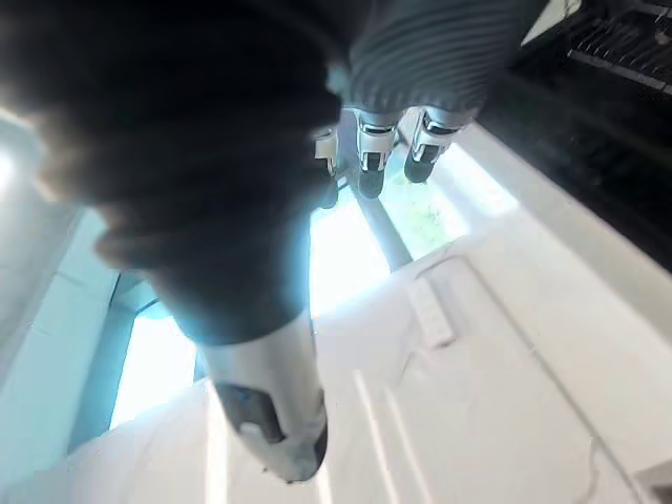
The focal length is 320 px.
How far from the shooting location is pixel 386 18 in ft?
0.204

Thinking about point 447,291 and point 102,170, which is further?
point 447,291

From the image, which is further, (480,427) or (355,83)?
(480,427)

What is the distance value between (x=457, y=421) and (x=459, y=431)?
1.8cm

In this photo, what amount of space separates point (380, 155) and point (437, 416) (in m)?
0.709

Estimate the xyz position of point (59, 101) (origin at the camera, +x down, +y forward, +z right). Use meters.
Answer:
(-0.024, 0.046, -0.039)

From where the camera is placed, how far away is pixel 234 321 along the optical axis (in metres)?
0.057

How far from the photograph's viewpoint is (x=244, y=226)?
5.1cm

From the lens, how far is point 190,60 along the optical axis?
4.4 centimetres

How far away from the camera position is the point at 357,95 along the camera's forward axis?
81 mm

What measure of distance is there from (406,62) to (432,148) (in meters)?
0.079

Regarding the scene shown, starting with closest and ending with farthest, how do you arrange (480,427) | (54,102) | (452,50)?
(54,102)
(452,50)
(480,427)

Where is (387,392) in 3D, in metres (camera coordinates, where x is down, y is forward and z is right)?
(0.322, 0.796, 0.153)

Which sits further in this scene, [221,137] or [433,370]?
[433,370]

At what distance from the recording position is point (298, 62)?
53 millimetres

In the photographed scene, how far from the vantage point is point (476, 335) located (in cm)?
74.0

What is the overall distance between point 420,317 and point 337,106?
0.823 m

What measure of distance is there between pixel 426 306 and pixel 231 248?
83.2 cm

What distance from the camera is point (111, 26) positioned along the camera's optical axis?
0.041 m

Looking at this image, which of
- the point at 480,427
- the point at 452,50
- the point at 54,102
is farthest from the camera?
the point at 480,427

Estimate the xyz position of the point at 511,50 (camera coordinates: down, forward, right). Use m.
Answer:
(-0.051, 0.076, 0.044)

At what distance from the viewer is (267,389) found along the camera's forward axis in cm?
6.2
